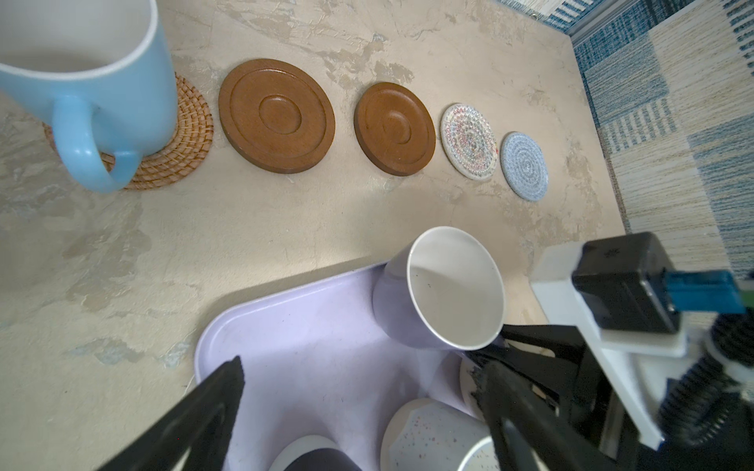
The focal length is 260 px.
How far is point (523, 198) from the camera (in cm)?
40.3
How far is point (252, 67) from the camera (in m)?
0.253
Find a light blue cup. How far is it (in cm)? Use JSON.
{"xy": [116, 115], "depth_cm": 14.3}
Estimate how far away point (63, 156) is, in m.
0.118
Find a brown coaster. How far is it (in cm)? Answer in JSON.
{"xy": [276, 108], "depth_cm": 26.0}
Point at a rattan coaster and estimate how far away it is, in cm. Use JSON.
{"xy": [176, 161], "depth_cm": 21.7}
